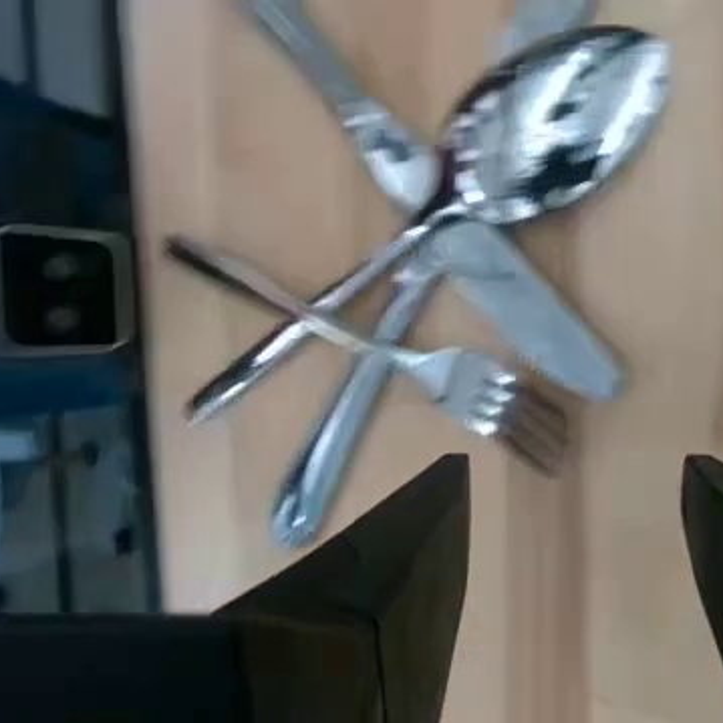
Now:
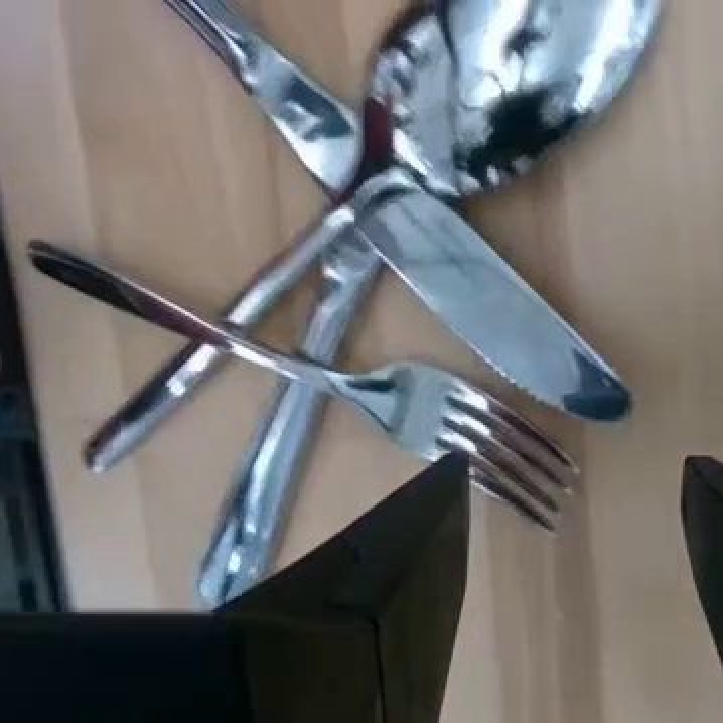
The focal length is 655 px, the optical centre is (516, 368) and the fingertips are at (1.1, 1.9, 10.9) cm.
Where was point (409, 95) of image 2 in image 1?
[472, 147]
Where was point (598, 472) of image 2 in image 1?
[592, 434]
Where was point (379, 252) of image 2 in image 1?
[441, 264]
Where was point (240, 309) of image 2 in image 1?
[325, 299]
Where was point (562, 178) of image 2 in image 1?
[581, 211]
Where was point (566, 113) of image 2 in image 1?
[592, 165]
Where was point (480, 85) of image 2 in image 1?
[528, 142]
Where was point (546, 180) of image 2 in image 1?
[570, 213]
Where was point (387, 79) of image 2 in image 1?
[456, 134]
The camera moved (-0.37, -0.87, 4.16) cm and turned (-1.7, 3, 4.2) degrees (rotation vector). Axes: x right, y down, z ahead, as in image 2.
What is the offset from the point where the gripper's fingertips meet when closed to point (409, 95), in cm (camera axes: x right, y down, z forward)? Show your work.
Same point in image 1: (472, 147)
Lens distortion: small
Without the rotation = (472, 147) rotated by (1.7, -3, -4.2) degrees = (420, 129)
Parallax in y = 129 - 95 = 34 px
Pixels from centre = 129 - 368 = -239 px
Depth = (focal length · move down - pixels from centre · move ahead) / parallax = (655 · (-0.87) - (-239) · 4.16) / 34 = (-569.85 - (-994.24)) / 34 = 424.39 / 34 = 12.5 cm
Right of the camera = (x - centre x) · depth / focal length = (409 - 516) · 12.5 / 655 = -2.0 cm
Down from the camera = (y - centre y) · depth / focal length = (95 - 368) · 12.5 / 655 = -5.2 cm
From the fingertips = (right, down, depth) - fingertips = (-2.0, -5.2, 12.5) - (1.1, 1.9, 10.9) = (-3.1, -7.1, 1.6) cm
Is that point where the fingertips would close? no
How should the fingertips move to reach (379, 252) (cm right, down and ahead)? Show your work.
Same point in image 1: (441, 264)
Lens distortion: small
Without the rotation = (441, 264) rotated by (1.7, -3, -4.2) degrees = (397, 250)
Parallax in x = 397 - 379 = 18 px
Pixels from centre = 397 - 516 = -119 px
Depth = (focal length · move right - pixels from centre · move ahead) / parallax = (655 · (-0.37) - (-119) · 4.16) / 18 = (-242.35 - (-495.04)) / 18 = 252.69 / 18 = 14.0 cm
Right of the camera = (x - centre x) · depth / focal length = (379 - 516) · 14.0 / 655 = -2.9 cm
Down from the camera = (y - centre y) · depth / focal length = (252 - 368) · 14.0 / 655 = -2.5 cm
From the fingertips = (right, down, depth) - fingertips = (-2.9, -2.5, 14.0) - (1.1, 1.9, 10.9) = (-4.0, -4.4, 3.1) cm
Is that point where the fingertips would close? no
